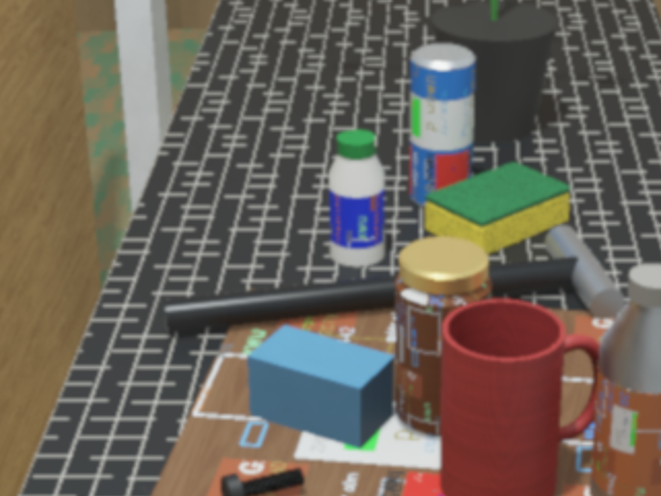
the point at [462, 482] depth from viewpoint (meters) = 0.95
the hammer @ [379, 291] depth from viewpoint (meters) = 1.16
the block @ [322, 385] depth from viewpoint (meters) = 1.01
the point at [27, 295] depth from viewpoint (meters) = 2.15
